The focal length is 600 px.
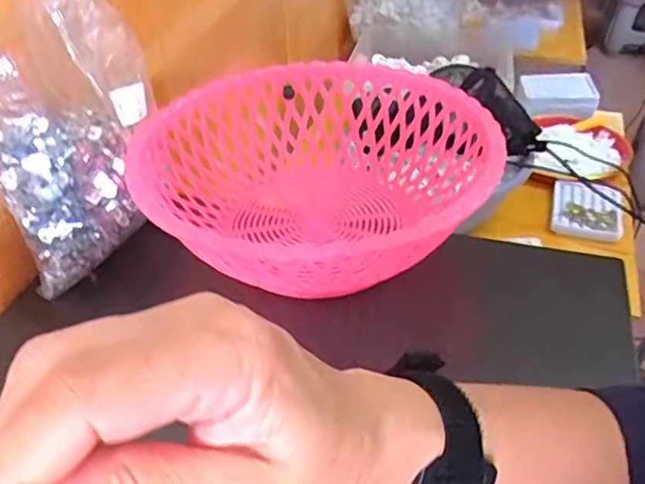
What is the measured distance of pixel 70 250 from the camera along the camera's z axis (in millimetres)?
508

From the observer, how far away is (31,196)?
47.5cm

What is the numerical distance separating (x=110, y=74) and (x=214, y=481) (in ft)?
1.441

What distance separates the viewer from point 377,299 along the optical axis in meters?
0.504

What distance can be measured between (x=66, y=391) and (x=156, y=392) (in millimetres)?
20

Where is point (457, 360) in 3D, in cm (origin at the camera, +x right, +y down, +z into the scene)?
(11.3, 10.0, 51.1)

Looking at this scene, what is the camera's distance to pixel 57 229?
494mm

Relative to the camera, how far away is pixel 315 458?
0.169 meters

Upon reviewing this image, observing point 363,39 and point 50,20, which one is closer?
point 50,20

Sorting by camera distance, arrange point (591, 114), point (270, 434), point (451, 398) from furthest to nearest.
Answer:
point (591, 114), point (451, 398), point (270, 434)

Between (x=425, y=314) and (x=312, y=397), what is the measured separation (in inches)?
13.74

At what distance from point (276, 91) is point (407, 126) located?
0.466 ft

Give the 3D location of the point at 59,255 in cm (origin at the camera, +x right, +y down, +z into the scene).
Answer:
(-22.5, 1.2, 50.5)

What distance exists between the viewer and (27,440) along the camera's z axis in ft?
0.430

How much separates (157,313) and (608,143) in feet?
3.813

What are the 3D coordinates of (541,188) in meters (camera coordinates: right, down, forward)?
(0.382, -0.093, 1.065)

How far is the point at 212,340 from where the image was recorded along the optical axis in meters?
0.154

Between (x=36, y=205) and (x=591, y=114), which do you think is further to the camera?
(x=591, y=114)

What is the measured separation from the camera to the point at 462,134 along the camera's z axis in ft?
1.808

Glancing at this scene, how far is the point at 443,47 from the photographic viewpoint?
1400 millimetres

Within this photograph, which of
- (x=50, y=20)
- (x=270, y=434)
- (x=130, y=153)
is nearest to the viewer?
(x=270, y=434)

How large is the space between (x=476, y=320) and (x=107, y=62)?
0.386 meters

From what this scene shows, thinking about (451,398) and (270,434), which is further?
(451,398)
